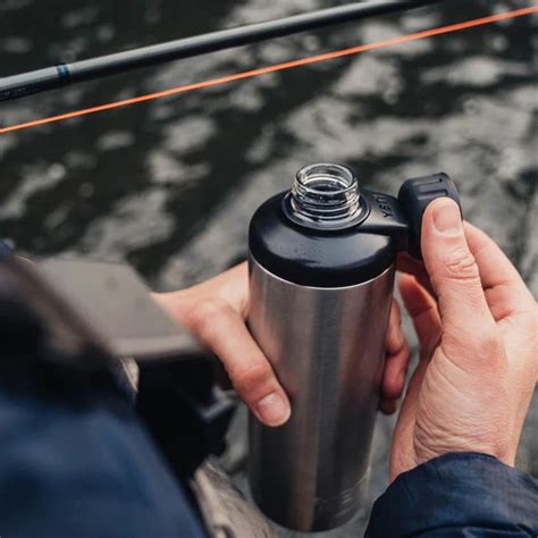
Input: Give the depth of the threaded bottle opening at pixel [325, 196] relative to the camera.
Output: 60.9 centimeters, roughly.
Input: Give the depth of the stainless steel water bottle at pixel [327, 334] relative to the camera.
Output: 64.2 centimeters, roughly.
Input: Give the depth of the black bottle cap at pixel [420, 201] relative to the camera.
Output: 62.8 centimeters, roughly.
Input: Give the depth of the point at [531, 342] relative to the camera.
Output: 66.9 centimeters, roughly.
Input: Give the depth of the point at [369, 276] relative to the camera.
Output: 61.4 centimeters, roughly.
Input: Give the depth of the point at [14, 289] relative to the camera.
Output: 39.3 centimeters, roughly.
